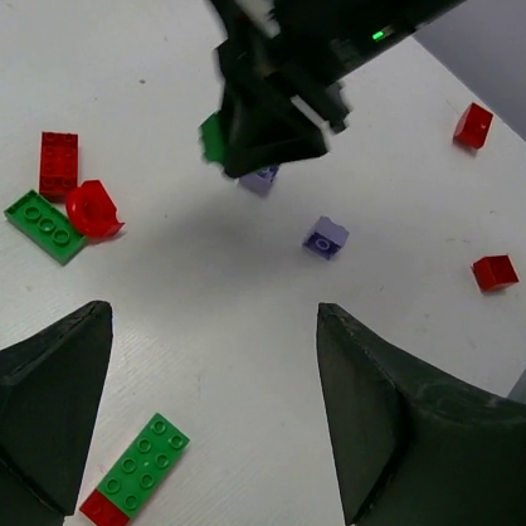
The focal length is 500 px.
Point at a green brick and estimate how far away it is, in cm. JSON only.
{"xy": [154, 453], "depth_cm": 34.2}
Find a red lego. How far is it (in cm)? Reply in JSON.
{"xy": [58, 146], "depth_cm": 43.7}
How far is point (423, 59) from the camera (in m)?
0.67
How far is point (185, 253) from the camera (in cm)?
44.8
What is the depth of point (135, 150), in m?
0.48
